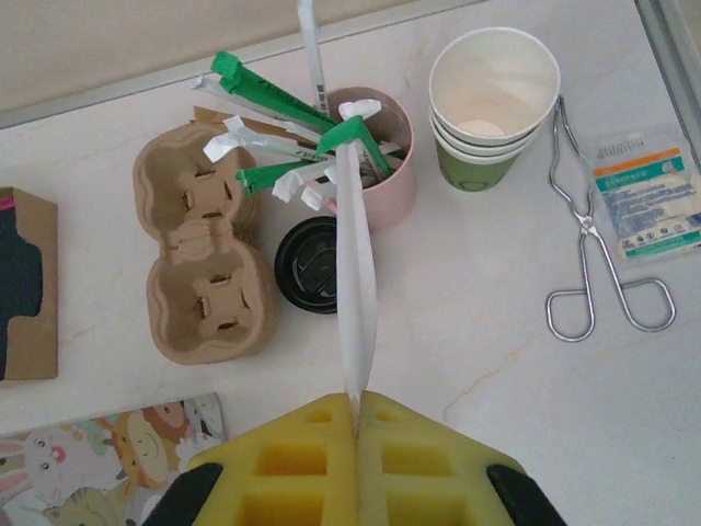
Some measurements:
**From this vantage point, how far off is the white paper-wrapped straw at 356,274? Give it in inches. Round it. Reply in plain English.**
The camera is separated from the white paper-wrapped straw at 356,274 by 4 in.

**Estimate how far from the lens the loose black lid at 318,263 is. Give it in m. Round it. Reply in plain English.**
The depth of the loose black lid at 318,263 is 0.41 m.

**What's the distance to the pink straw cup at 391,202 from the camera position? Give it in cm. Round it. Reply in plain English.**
Measured from the camera, the pink straw cup at 391,202 is 37 cm away.

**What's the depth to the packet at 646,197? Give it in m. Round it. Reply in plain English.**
From the lens, the packet at 646,197 is about 0.39 m away.

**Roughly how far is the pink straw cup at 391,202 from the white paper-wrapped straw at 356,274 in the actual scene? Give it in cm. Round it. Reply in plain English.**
Measured in 3D, the distance from the pink straw cup at 391,202 to the white paper-wrapped straw at 356,274 is 27 cm.

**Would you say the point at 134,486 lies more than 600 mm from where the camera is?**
nope

